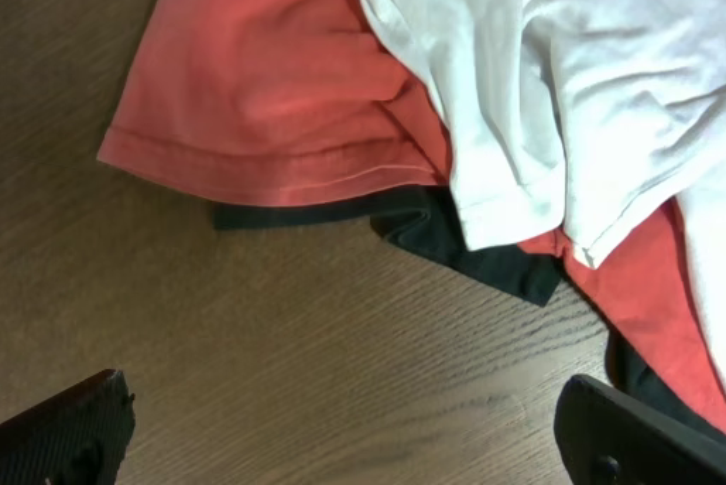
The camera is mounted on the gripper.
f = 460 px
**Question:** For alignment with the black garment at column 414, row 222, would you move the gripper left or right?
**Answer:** right

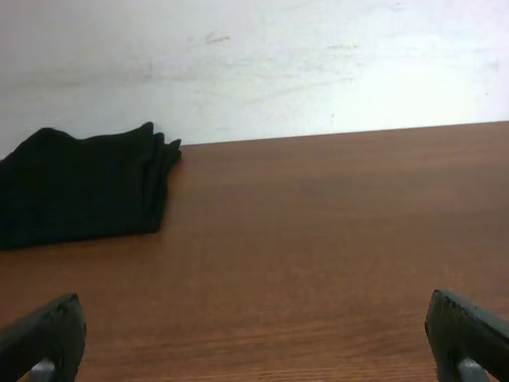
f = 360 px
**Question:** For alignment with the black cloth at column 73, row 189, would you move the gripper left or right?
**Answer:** left

